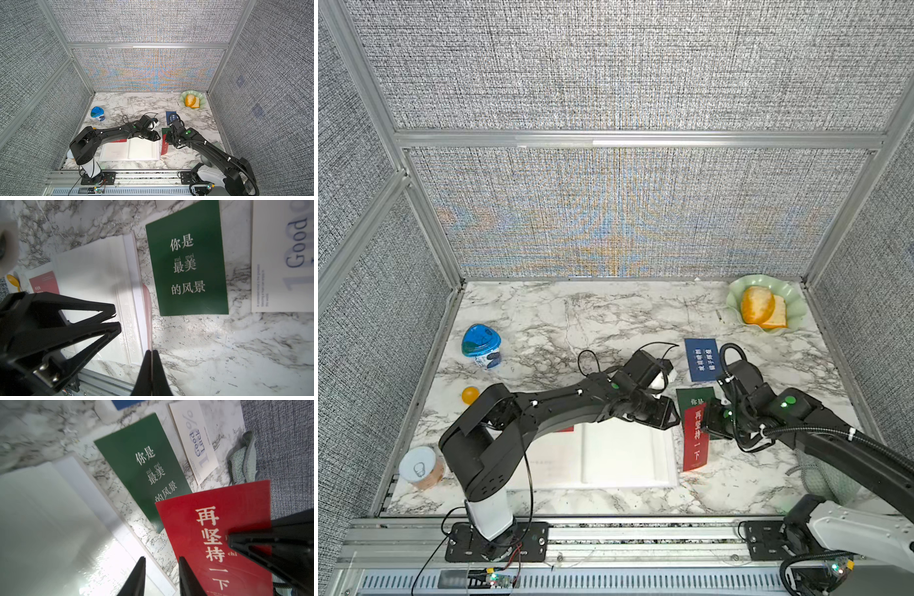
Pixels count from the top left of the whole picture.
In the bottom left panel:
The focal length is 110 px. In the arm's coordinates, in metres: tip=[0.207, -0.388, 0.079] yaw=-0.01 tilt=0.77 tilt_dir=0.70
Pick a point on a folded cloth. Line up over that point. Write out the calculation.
Folded cloth: at (244, 459)
Spot straight below the gripper: (133, 541)
Offset right in the image ≈ 0.316 m
Offset up in the image ≈ 0.156 m
Image right, in the arm's axes = (cos(yaw), sin(yaw)) = (cos(-0.01), sin(-0.01)) = (1.000, -0.010)
Image up, in the arm's axes = (-sin(yaw), cos(yaw)) = (0.010, 1.000)
Move = offset right × image right + offset up × image up = 0.316 × (1.000, -0.010) + 0.156 × (0.010, 1.000) = (0.318, 0.153) m
New position = tip + move = (0.207, -0.388) + (0.318, 0.153) = (0.525, -0.235) m
Distance to move = √(0.318² + 0.153²) = 0.353 m
Lined up before the move (within 0.02 m)? 0.353 ≥ 0.02, so no
